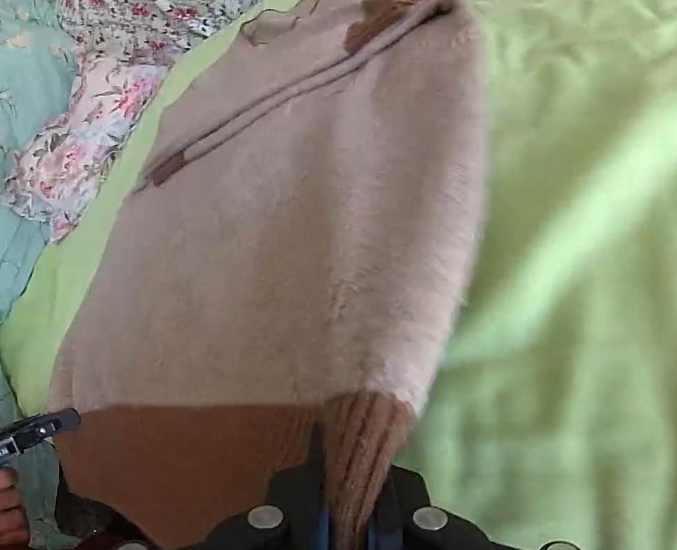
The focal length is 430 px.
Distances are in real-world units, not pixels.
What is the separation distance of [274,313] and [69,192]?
2.461 ft

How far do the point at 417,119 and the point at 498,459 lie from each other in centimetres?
15.9

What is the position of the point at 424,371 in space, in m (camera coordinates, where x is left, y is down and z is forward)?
(-0.024, 0.027, 0.117)

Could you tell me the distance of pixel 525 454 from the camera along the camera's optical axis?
9.5 cm

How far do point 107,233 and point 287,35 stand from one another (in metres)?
0.359

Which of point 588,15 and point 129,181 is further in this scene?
point 129,181

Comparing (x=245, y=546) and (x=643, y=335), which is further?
(x=643, y=335)

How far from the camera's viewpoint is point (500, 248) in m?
0.128

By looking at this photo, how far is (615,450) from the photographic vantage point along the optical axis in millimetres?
82

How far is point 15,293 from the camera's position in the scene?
67.4cm

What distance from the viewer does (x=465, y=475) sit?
105mm

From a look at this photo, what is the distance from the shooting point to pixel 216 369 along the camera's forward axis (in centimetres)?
21.8

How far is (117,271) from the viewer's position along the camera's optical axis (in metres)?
0.408

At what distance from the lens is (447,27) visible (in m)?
0.248

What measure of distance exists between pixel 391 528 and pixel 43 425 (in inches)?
14.24

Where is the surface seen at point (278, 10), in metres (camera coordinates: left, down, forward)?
(0.088, -0.396, 0.552)

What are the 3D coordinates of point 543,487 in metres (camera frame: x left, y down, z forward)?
(-0.051, 0.051, 0.089)

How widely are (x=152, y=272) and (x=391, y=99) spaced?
0.777 feet

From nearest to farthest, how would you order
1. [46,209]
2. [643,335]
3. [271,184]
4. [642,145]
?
[643,335]
[642,145]
[271,184]
[46,209]

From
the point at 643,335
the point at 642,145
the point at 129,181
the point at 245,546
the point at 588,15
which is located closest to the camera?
the point at 245,546

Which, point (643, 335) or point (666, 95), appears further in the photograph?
point (666, 95)

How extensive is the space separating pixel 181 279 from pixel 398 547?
10.37 inches

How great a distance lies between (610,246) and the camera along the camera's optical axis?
0.104 metres
